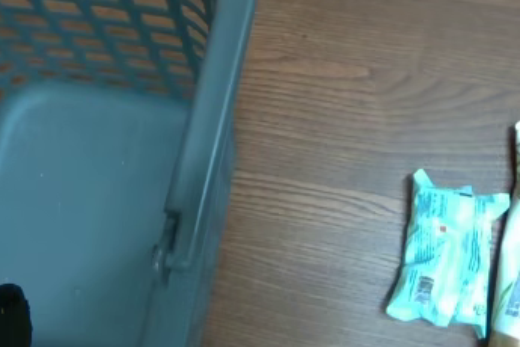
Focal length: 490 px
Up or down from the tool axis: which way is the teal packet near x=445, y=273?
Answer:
Go down.
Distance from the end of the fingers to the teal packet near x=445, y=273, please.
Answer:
That's about 34.2 cm.
